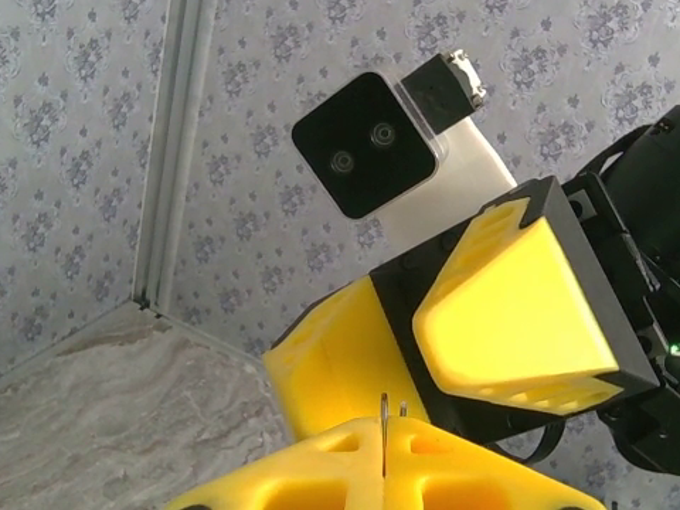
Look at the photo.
[request] The point at (201, 417) or the point at (258, 343): which one is nearer the camera?
[reply] That's the point at (201, 417).
[request] Is the point at (177, 223) more remote from the camera than the point at (7, 441)?
[reply] Yes.
[request] Which is nearest the camera out of the point at (391, 387) and the point at (6, 220)?
[reply] The nearer one is the point at (391, 387).
[request] Tell me the distance between the camera and the point at (207, 458). (in centimetres)
[reply] 64 cm.
[request] Determine the distance from the point at (207, 458) to the point at (391, 387). (in centimetres)
[reply] About 55 cm, straight-line.
